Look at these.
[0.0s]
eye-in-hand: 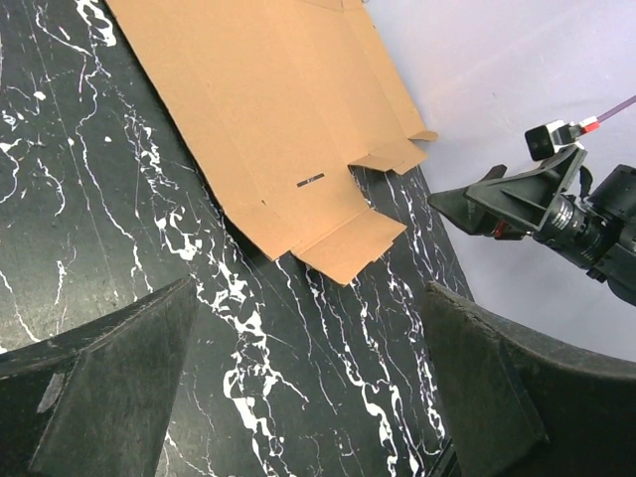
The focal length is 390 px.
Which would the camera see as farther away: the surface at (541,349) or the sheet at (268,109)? The sheet at (268,109).
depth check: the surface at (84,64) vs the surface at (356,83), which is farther The surface at (356,83).
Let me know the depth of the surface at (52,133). Approximately 264mm.
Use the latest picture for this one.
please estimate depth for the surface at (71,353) Approximately 78mm.
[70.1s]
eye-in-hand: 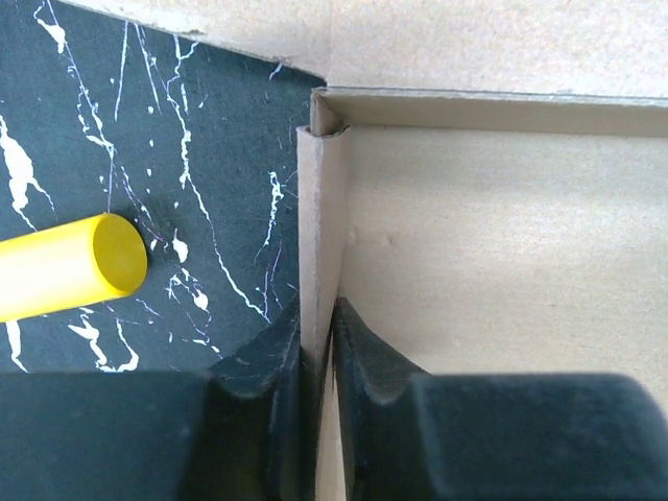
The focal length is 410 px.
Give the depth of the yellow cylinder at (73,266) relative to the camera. Approximately 132mm.
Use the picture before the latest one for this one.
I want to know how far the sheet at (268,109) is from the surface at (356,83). Approximately 251mm.
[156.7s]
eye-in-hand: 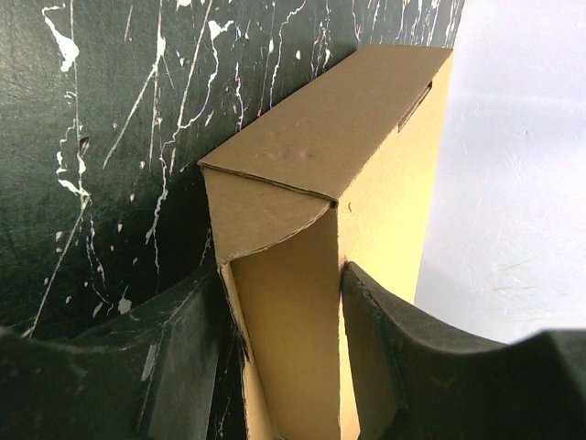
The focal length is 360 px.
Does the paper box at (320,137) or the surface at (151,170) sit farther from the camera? The paper box at (320,137).
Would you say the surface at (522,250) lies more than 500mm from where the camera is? Yes.
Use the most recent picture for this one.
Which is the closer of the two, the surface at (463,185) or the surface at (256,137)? The surface at (256,137).
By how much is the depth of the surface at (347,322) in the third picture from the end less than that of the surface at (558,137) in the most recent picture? 202mm.
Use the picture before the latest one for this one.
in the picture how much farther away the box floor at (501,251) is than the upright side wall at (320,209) Approximately 52mm.
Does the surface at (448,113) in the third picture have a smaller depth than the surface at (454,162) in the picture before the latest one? No.
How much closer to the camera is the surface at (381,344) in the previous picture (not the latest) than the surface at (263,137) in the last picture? 53mm.
